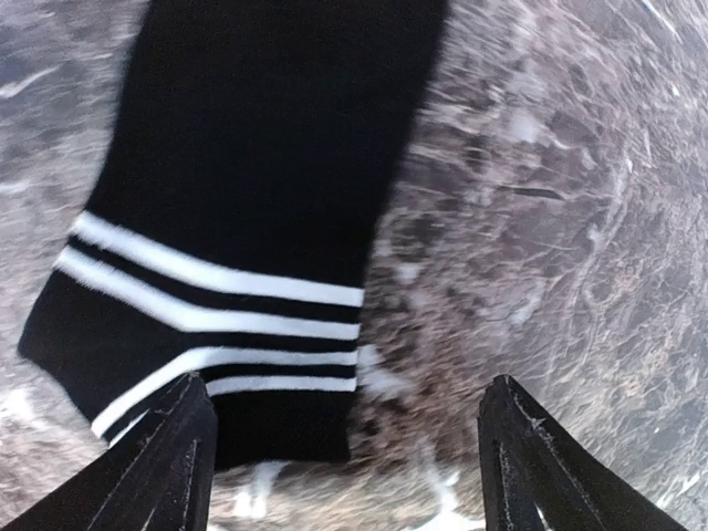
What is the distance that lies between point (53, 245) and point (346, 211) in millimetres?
97

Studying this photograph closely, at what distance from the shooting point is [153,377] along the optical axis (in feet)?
0.317

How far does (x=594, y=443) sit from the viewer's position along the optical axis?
111 mm

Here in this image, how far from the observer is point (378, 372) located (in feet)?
0.348

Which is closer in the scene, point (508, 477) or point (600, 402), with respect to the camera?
point (508, 477)

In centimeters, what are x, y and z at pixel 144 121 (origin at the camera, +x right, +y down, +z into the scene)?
(-6.0, -4.3, 9.7)

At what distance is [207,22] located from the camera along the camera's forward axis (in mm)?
94

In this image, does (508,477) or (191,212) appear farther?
(191,212)

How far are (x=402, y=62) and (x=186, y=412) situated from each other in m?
0.113

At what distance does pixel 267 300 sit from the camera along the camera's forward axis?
0.336 feet

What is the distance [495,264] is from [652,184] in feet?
0.271

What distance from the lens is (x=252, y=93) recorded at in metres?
0.098

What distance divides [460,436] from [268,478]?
0.062 metres

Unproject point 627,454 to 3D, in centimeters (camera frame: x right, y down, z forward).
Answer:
(11.8, 7.9, 11.3)

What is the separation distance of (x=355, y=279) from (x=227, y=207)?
41 millimetres

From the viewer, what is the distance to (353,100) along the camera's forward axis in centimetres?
10.2

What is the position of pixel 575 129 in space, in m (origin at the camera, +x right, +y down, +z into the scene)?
(0.082, -0.047, 0.111)

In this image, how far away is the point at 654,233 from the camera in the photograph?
0.113 m

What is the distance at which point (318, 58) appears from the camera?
9.9 cm

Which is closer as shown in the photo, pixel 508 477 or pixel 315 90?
pixel 508 477

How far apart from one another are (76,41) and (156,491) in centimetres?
13.7
